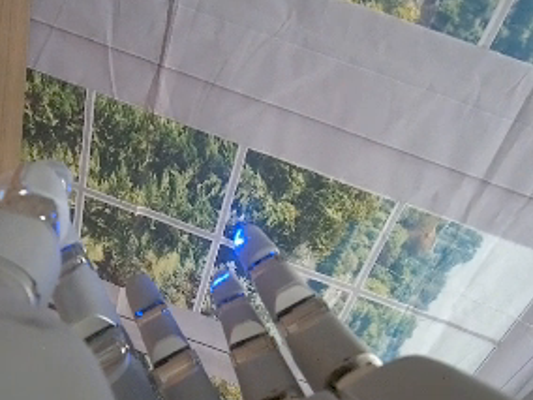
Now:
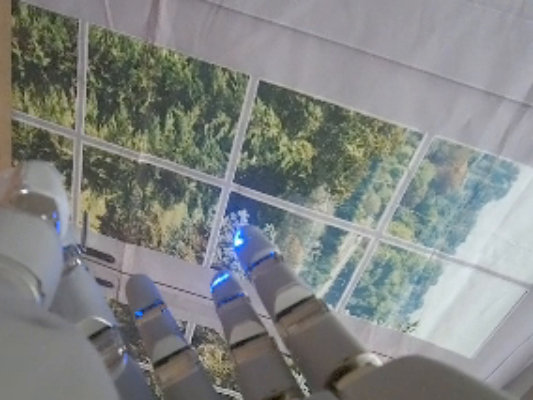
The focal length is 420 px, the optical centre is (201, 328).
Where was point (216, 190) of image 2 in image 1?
[207, 242]
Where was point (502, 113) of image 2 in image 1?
[465, 187]
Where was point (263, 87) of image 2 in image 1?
[251, 154]
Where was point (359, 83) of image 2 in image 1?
[337, 155]
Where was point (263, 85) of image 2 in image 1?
[251, 153]
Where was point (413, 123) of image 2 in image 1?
[386, 192]
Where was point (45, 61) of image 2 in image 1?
[54, 121]
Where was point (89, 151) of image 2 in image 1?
[89, 202]
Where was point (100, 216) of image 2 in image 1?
[97, 261]
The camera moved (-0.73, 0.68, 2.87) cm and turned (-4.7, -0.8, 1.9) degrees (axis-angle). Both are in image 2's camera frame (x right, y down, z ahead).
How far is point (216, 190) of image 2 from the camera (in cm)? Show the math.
Match in image 1: (207, 242)
Lens distortion: small, but non-square pixels can throw off triangulation
Estimated depth: about 53.4 cm
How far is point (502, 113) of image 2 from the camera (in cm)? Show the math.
Match in image 1: (465, 187)
Lens distortion: small, but non-square pixels can throw off triangulation
Estimated depth: about 42.5 cm
